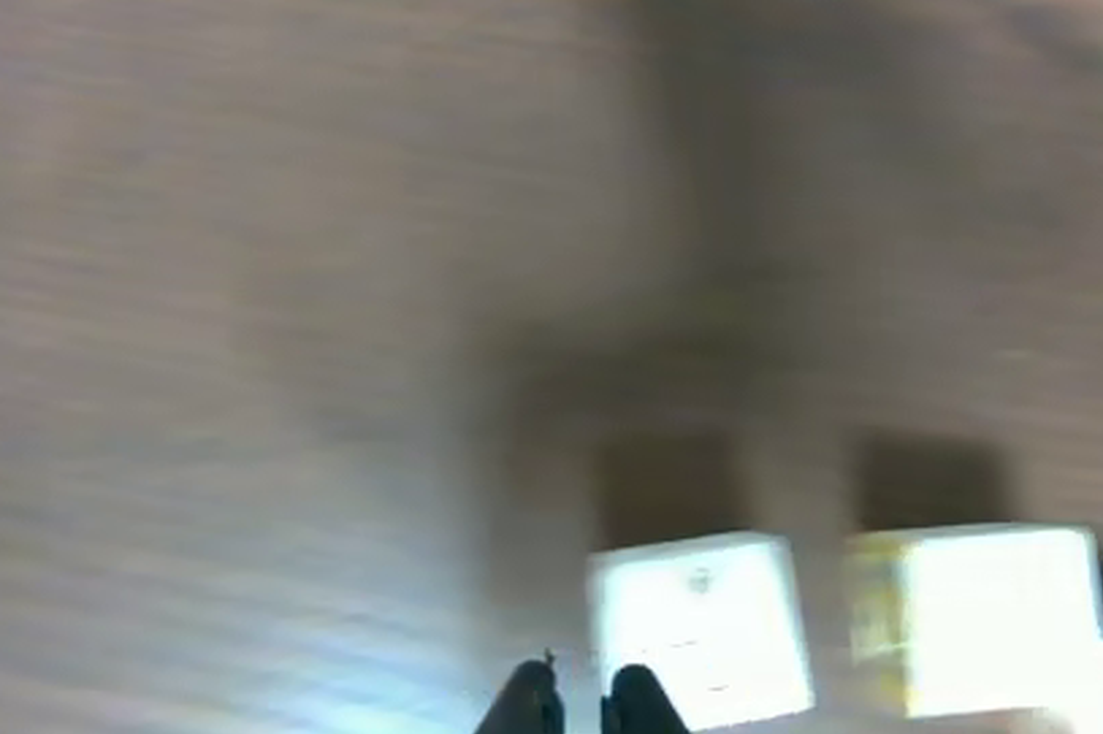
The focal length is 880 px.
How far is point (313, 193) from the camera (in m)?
0.186
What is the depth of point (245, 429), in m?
0.180
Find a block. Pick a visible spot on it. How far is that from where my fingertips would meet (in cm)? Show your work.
Where the fingertips would meet: pixel (575, 711), depth ≈ 9.5 cm
Block: pixel (695, 599), depth ≈ 14.7 cm
Ahead = object depth - fingertip depth = 14.7 - 9.5 = 5.2 cm
Right of the fingertips ≈ 1.9 cm
Down from the fingertips ≈ 0.0 cm
Straight-line distance = sqrt(ahead^2 + right^2 + down^2) = sqrt(5.2^2 + 1.9^2 + 0.0^2) = 5.5 cm
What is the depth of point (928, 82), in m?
0.193
